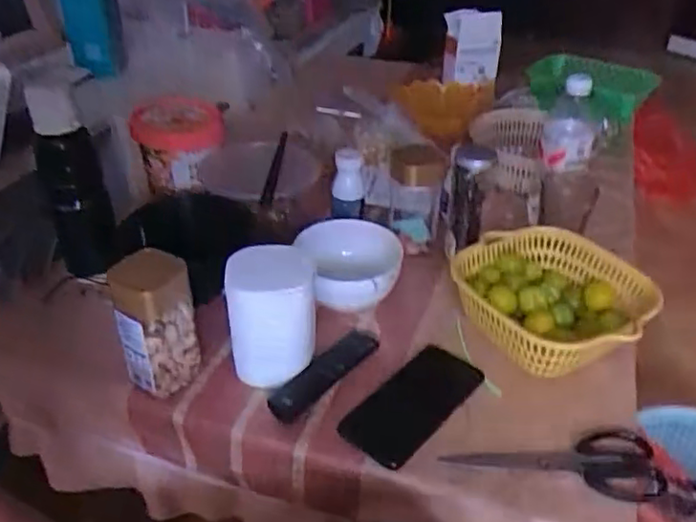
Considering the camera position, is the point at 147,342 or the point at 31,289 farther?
the point at 31,289

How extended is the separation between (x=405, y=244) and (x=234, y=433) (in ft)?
1.266

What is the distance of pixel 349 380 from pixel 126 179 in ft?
2.057

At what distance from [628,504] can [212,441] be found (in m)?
0.395

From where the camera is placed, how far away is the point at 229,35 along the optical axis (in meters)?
1.388

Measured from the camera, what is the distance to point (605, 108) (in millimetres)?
1306

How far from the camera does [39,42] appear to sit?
1.172 meters

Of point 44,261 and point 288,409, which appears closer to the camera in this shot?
point 288,409

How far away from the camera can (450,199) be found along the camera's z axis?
0.930 meters

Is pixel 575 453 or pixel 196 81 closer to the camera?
pixel 575 453

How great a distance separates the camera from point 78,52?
114.8 cm

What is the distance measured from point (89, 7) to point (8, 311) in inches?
22.96

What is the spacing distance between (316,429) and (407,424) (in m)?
0.090

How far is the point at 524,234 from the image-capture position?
791mm

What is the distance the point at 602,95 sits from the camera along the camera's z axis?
1.305 m

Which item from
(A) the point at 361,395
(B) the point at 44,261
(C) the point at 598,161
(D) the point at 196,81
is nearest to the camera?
(A) the point at 361,395

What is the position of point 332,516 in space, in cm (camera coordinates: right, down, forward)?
(-1.7, 27.0, 67.2)

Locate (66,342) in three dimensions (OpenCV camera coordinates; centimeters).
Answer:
(-33.0, 9.6, 74.7)

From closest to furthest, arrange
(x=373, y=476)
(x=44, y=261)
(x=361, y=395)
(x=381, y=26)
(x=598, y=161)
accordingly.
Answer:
(x=373, y=476) < (x=361, y=395) < (x=44, y=261) < (x=598, y=161) < (x=381, y=26)

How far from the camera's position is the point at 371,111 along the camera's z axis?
46.44 inches

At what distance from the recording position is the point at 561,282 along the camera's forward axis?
79.7cm

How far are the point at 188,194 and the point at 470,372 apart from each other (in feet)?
1.545

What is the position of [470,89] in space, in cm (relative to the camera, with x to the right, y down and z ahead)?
(24.6, -34.4, 127.6)
